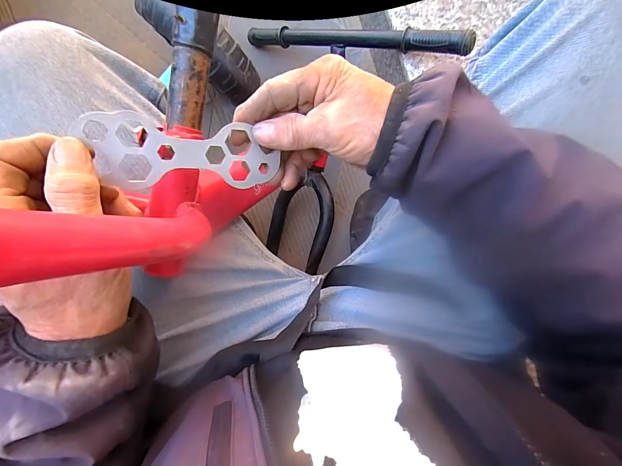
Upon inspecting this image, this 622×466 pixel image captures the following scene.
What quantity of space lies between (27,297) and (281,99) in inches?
7.09

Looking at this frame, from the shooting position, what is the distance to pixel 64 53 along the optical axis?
0.235 metres

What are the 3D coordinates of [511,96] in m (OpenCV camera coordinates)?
(0.163, -0.111, 0.256)

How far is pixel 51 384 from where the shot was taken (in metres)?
0.155

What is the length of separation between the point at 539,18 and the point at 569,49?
0.125 feet

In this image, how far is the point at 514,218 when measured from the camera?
19.8 cm

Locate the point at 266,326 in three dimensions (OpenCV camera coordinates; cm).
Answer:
(-4.4, 9.3, 31.2)

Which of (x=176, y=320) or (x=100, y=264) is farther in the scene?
(x=176, y=320)

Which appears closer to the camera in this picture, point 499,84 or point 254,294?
point 499,84

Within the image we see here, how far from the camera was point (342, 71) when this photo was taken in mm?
202

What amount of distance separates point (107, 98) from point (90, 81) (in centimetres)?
1.5

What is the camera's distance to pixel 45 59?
0.750 feet

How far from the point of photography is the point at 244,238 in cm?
33.7

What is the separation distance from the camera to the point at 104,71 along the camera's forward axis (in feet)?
0.842

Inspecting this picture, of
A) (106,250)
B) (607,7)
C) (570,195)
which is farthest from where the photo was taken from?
(607,7)

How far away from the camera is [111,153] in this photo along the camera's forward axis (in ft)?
0.602

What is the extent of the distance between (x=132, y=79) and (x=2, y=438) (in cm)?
26.8

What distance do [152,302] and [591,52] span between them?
0.396m

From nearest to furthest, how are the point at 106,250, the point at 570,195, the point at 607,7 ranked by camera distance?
the point at 106,250
the point at 570,195
the point at 607,7

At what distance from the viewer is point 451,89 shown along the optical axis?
0.185m

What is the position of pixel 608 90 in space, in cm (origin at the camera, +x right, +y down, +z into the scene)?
(21.7, -10.4, 23.0)

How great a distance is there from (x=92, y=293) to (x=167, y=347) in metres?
0.145

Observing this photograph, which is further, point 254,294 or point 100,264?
point 254,294
